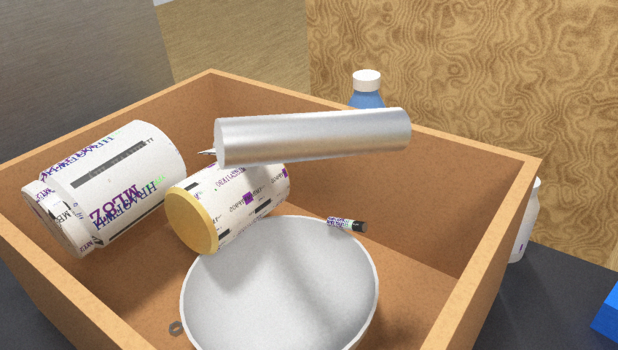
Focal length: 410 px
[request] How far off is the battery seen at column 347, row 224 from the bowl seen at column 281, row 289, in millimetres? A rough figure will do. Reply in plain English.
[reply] About 109 mm, straight-line.
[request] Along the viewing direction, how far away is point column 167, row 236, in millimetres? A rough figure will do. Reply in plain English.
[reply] It's roughly 531 mm from the lens.
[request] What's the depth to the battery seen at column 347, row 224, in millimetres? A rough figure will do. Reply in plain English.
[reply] It's about 405 mm away.
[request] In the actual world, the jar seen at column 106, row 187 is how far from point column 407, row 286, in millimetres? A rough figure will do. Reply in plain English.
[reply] roughly 315 mm
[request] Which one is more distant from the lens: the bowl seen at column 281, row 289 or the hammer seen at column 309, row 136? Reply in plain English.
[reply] The bowl.
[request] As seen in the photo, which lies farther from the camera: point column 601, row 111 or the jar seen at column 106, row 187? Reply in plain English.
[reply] Point column 601, row 111 is more distant.
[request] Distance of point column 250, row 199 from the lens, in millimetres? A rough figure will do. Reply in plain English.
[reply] The depth is 392 mm.
